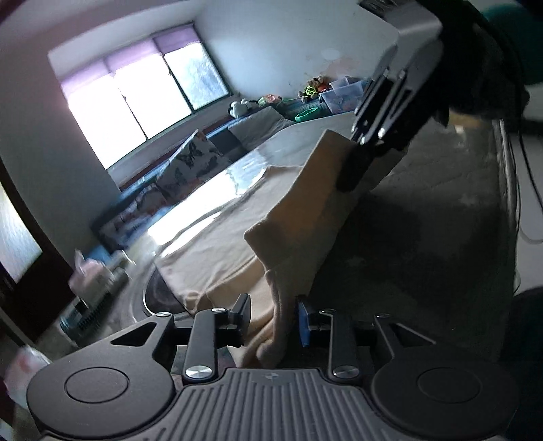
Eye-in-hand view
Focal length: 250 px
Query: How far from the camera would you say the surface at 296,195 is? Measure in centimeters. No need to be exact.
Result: approx. 18 cm
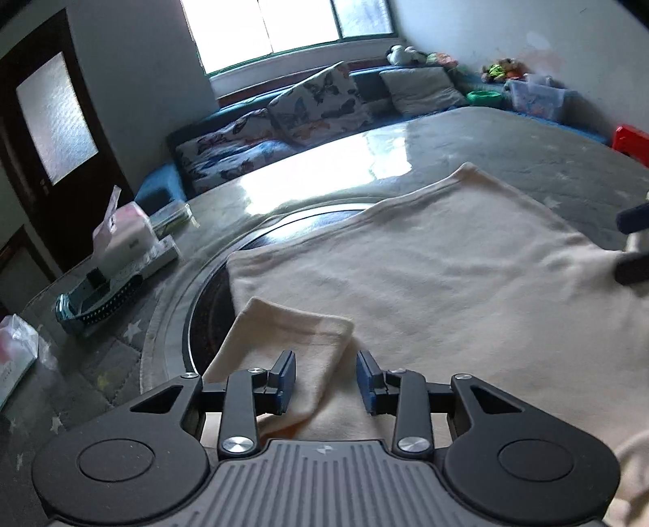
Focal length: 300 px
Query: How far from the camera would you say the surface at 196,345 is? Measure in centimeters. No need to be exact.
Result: approx. 22 cm
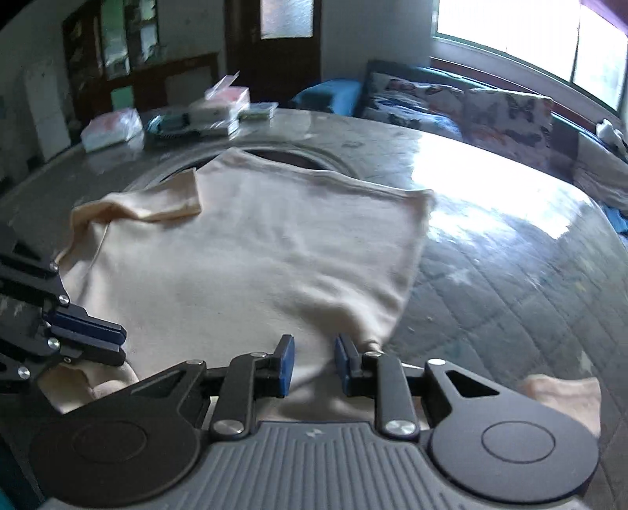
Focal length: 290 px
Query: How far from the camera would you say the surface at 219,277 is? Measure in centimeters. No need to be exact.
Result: approx. 22 cm
